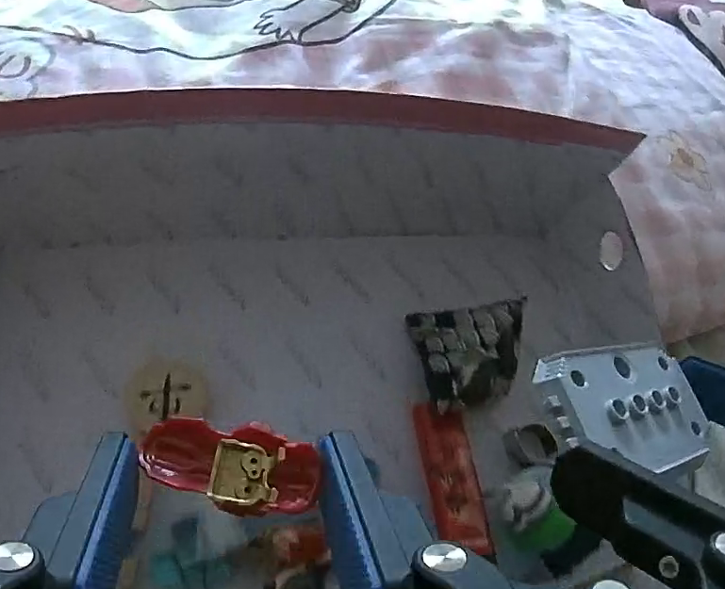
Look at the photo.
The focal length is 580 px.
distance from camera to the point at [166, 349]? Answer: Its depth is about 21.6 cm.
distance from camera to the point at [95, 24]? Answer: Its depth is about 29.0 cm.
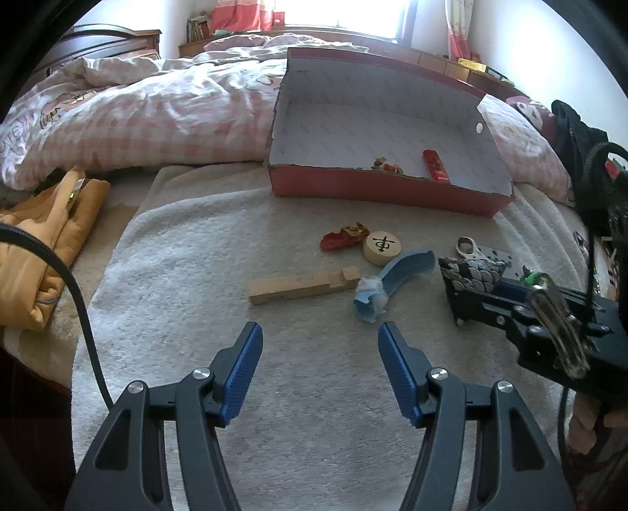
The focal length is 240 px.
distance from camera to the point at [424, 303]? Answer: Its depth is about 16.7 cm.
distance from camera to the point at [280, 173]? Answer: Its depth is about 20.1 cm.
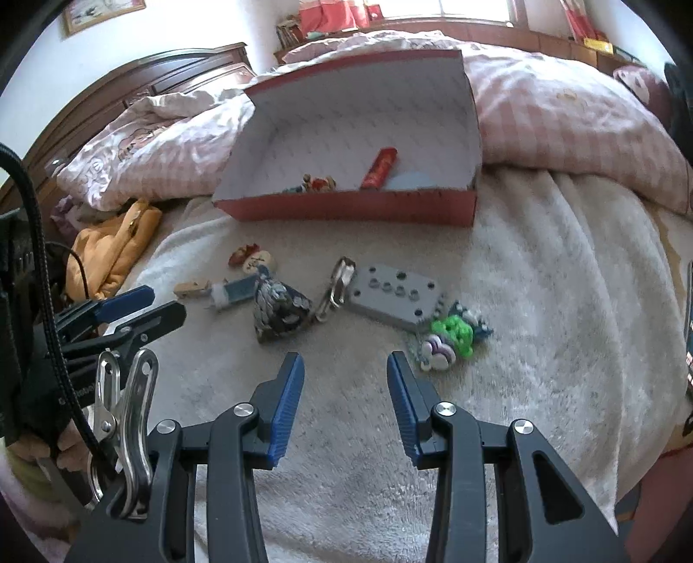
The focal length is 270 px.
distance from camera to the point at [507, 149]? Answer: Its depth is about 21.9 cm.
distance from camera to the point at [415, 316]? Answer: Its depth is about 16.2 cm.
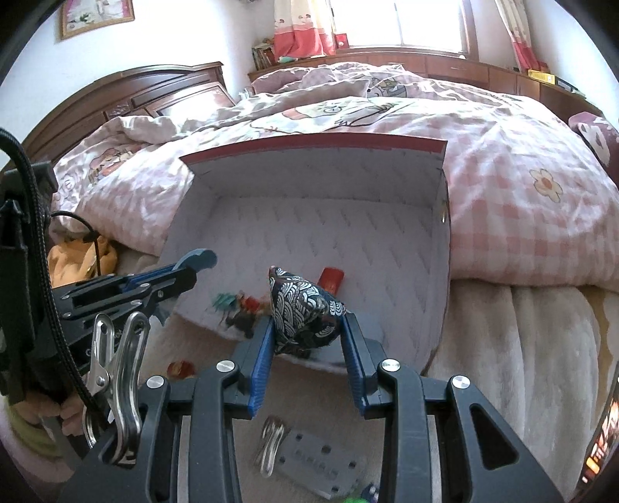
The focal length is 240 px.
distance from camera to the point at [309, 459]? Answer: Its depth is about 12.7 cm.
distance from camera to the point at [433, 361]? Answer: Its depth is about 16.7 cm.
